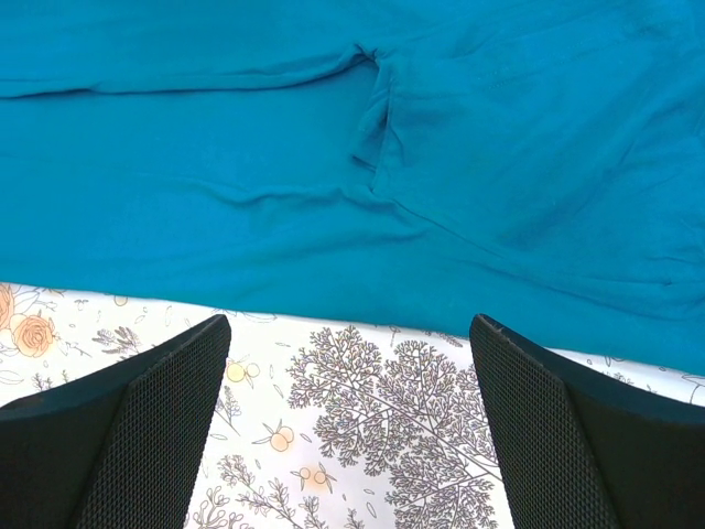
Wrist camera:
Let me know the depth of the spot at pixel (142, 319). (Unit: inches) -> 10.5 inches
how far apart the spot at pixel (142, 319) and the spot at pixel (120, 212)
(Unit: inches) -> 2.8 inches
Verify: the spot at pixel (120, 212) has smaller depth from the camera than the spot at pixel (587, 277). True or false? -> False
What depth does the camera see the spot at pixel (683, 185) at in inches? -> 8.9 inches
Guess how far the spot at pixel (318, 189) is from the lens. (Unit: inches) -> 10.1 inches
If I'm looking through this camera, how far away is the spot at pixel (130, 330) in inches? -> 10.5 inches
